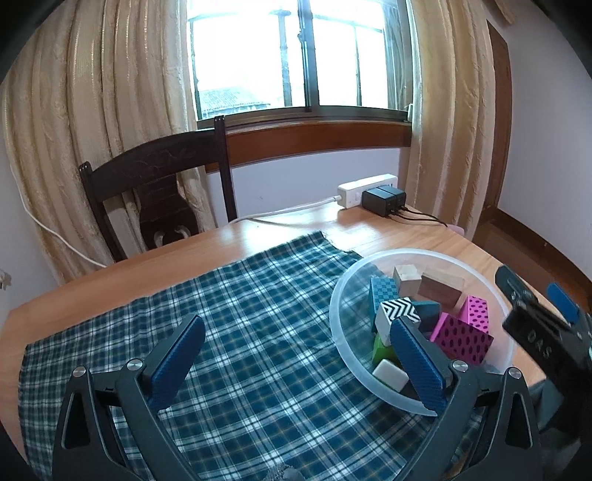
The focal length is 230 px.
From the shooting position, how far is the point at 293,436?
0.472ft

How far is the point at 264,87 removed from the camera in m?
0.701

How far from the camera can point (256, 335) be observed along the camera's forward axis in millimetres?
237

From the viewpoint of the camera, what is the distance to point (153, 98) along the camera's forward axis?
0.383m

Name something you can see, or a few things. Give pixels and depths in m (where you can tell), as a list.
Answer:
- plaid cloth [237, 318]: 0.259 m
- clear plastic bowl [342, 292]
- white power strip [350, 195]: 0.473 m
- dark wooden chair [155, 185]: 0.480 m

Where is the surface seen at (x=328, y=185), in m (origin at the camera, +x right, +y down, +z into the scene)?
(0.126, -0.258, 0.878)

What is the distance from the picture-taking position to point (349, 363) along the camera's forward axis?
167 millimetres

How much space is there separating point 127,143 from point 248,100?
0.485m

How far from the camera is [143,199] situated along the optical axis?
1.585ft

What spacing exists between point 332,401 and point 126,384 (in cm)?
17.4

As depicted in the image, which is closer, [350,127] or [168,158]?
[168,158]

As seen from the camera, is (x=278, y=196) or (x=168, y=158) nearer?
(x=168, y=158)

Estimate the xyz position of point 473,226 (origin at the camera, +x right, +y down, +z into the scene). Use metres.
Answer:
(1.184, -0.164, 1.182)

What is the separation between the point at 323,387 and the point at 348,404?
29 mm

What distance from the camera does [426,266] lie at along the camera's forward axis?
0.276 metres

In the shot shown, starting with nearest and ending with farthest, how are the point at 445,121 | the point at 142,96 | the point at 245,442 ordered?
1. the point at 245,442
2. the point at 142,96
3. the point at 445,121

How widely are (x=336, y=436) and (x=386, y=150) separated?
1011 millimetres

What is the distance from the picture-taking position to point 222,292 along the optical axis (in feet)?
0.974
